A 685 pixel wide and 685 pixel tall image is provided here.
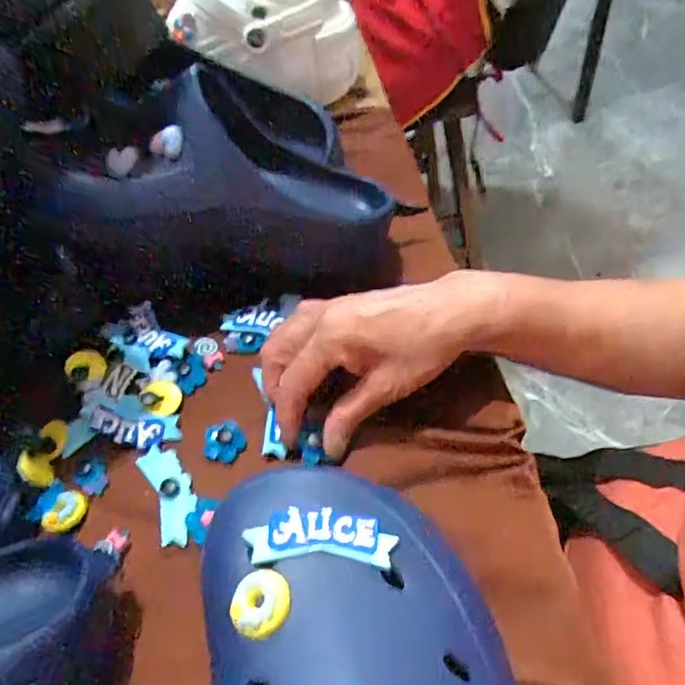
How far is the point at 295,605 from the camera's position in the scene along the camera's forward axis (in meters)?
0.23

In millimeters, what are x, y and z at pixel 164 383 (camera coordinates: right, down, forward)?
(-115, 26, 375)

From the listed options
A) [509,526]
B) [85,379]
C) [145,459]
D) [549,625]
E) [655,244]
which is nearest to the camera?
[549,625]

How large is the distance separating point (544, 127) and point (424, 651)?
1723mm

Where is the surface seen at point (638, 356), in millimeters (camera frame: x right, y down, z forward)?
(180, 8, 350)

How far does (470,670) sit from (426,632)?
0.068ft

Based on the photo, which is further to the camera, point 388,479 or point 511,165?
point 511,165

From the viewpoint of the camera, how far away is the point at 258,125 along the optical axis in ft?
1.30

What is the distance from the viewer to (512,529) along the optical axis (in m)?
0.30

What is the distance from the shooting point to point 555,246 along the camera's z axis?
1.73m

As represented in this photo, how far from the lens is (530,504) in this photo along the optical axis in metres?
0.31

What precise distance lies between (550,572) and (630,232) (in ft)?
4.50

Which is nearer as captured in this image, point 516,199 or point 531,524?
point 531,524

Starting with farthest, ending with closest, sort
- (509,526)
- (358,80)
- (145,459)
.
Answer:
(358,80), (145,459), (509,526)

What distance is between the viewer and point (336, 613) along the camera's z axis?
0.749 ft

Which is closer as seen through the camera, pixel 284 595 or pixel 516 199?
pixel 284 595

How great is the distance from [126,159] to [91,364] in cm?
13.6

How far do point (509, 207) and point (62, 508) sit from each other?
1491 millimetres

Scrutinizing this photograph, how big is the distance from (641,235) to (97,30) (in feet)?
4.69

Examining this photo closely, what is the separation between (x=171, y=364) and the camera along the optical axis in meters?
0.38

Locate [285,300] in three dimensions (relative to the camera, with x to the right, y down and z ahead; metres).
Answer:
(-0.041, -0.030, 0.416)

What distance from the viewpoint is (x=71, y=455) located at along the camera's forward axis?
35.2cm

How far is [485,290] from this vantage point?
0.33 m
